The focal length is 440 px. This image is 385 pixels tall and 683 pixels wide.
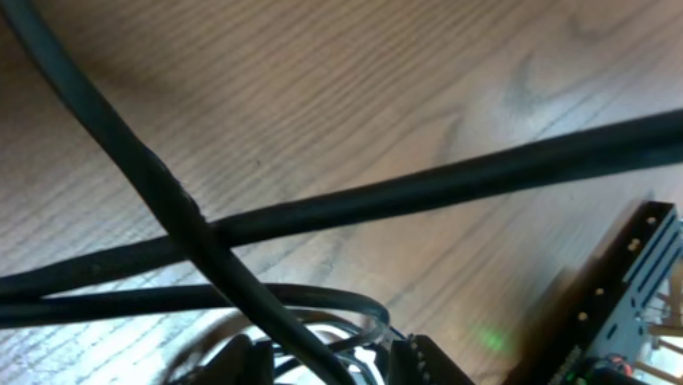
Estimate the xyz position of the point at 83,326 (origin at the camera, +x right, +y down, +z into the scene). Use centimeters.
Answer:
(-10.0, 5.2, 16.3)

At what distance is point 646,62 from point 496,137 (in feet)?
0.663

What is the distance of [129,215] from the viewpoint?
0.169 meters

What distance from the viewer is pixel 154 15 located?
6.55 inches

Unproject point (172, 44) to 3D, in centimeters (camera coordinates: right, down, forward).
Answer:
(-6.7, -5.8, 17.1)

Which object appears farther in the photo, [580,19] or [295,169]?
[580,19]

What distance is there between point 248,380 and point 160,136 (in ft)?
0.411

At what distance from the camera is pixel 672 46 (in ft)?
1.313

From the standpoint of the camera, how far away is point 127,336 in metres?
0.173

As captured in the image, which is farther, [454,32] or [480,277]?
[480,277]

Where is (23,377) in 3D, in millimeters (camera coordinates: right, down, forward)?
(-117, 68, 154)

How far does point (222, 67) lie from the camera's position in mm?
183

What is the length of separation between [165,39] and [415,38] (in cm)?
13.0

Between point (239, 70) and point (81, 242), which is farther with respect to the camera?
point (239, 70)

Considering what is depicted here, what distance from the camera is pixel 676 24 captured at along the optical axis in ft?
1.312

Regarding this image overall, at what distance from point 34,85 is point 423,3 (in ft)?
0.613

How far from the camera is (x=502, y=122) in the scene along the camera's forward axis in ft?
0.934

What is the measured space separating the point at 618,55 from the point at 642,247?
0.162 meters

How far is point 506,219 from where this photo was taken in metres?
0.298

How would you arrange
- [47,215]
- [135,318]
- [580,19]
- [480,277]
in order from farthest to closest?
[580,19] → [480,277] → [135,318] → [47,215]

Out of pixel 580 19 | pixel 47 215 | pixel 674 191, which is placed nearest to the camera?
pixel 47 215

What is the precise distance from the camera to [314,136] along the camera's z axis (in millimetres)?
210

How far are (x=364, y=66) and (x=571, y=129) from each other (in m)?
0.192
